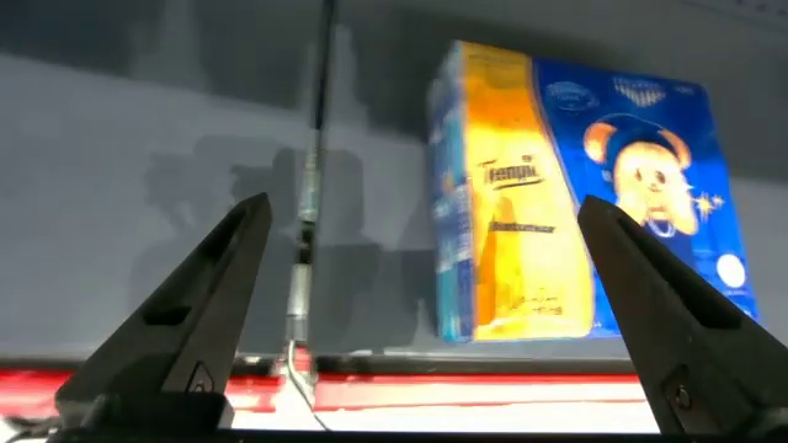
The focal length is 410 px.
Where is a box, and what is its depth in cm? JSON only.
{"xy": [579, 185], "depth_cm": 19.4}
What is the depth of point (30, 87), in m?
0.191
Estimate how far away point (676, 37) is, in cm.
31.9
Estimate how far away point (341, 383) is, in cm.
19.4
